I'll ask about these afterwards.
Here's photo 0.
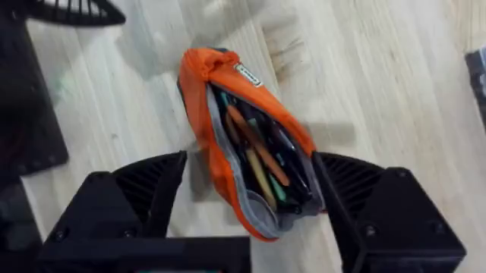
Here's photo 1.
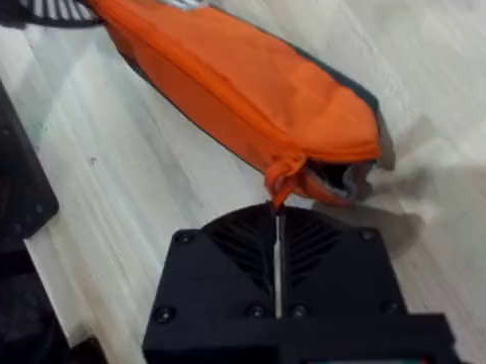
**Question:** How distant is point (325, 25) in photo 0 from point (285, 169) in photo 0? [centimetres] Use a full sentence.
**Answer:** The actual distance between point (285, 169) in photo 0 and point (325, 25) in photo 0 is close to 18.6 cm.

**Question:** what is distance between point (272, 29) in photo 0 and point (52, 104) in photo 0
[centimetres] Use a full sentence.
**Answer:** The distance separating point (272, 29) in photo 0 and point (52, 104) in photo 0 is roughly 30.2 cm.

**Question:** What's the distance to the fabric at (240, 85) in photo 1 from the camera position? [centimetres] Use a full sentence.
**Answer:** The estimated depth of the fabric at (240, 85) in photo 1 from the camera is 20.3 cm.

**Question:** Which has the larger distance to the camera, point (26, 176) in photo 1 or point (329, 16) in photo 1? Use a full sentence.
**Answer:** Of point (26, 176) in photo 1 and point (329, 16) in photo 1, the more distant from the viewpoint is point (26, 176) in photo 1.

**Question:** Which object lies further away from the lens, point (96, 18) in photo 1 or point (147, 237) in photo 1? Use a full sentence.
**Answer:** Looking at point (96, 18) in photo 1 and point (147, 237) in photo 1, the one further back is point (147, 237) in photo 1.

